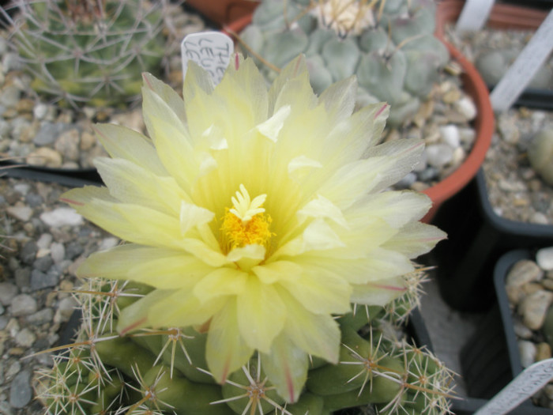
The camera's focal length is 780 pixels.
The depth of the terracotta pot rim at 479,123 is 236 mm.
